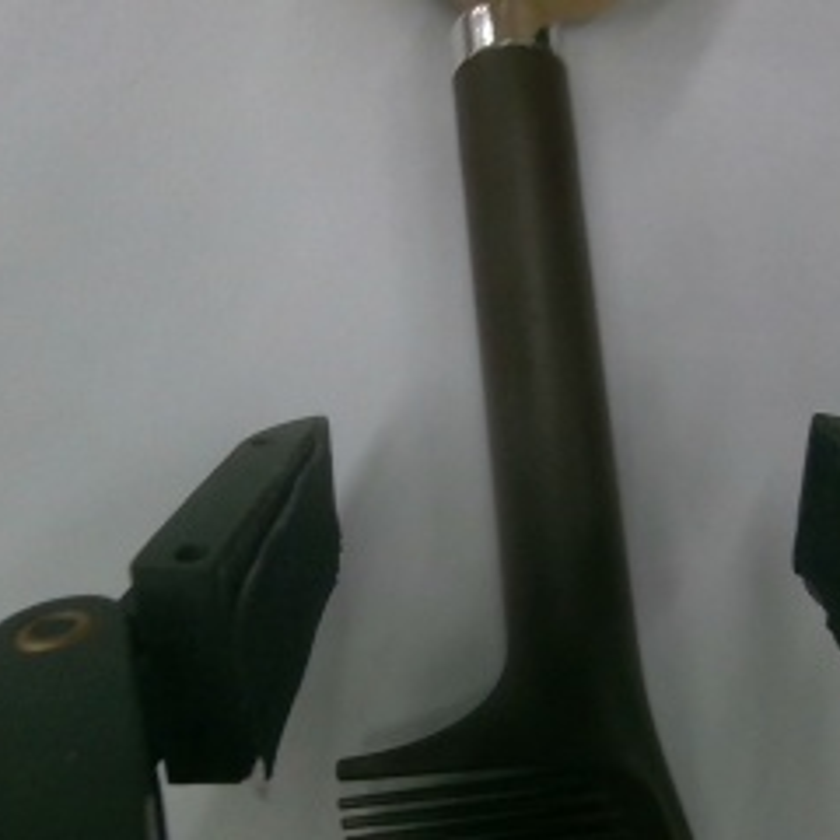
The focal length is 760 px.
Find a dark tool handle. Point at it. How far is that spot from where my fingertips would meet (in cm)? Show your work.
Where the fingertips would meet: at (559, 470), depth ≈ 11.4 cm
Dark tool handle: at (568, 589), depth ≈ 10.7 cm
Forward = object depth − fingertip depth = 10.7 − 11.4 = -0.7 cm
Right of the fingertips ≈ 0.1 cm
Down from the fingertips ≈ 1.6 cm
Distance = √(forward² + right² + down²) = √((-0.7)² + 0.1² + 1.6²) = 1.7 cm
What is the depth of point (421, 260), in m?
0.130
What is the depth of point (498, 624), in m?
0.120
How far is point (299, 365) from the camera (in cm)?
12.5
